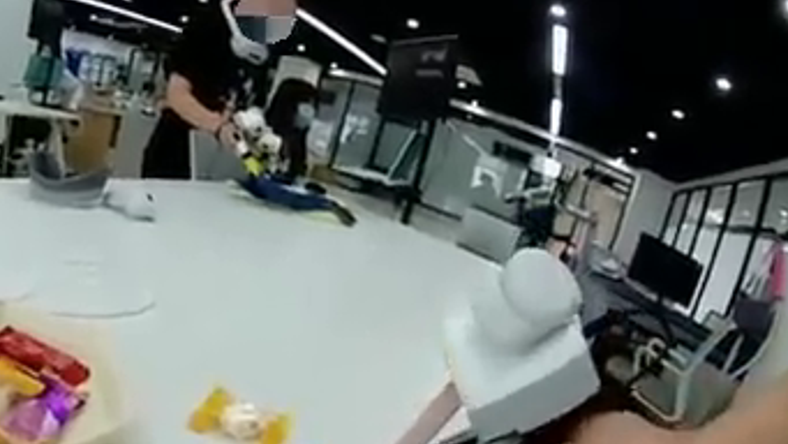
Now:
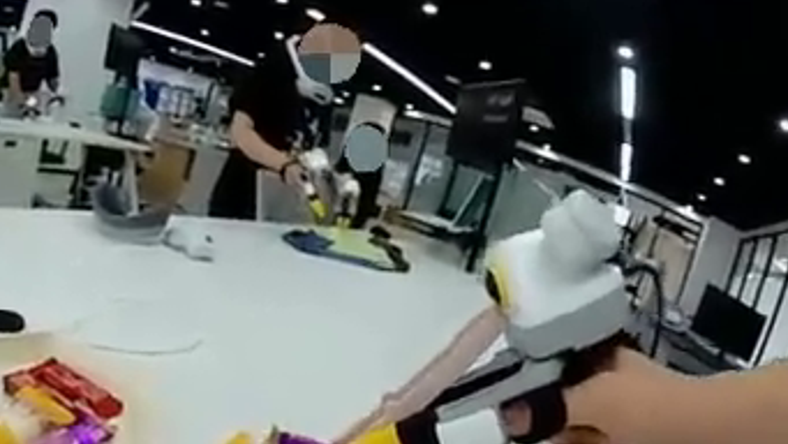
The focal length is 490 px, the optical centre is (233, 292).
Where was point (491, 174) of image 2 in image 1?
[423, 130]
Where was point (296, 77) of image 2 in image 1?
[231, 38]
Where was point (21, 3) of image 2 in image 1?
out of view
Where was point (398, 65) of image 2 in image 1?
[325, 26]
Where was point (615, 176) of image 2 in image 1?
[545, 131]
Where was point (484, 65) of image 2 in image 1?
[411, 23]
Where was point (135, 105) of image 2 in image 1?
[59, 74]
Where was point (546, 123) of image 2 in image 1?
[474, 80]
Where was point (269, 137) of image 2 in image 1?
[203, 98]
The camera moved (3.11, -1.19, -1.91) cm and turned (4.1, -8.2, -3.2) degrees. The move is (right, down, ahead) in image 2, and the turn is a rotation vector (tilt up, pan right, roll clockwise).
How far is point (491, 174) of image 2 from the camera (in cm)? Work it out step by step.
Match in image 1: (423, 130)
Lens distortion: too large to triangulate
Estimated depth ≈ 169.8 cm
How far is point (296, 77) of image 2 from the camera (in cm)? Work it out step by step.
Match in image 1: (231, 38)
Lens distortion: too large to triangulate
Estimated depth ≈ 149.0 cm
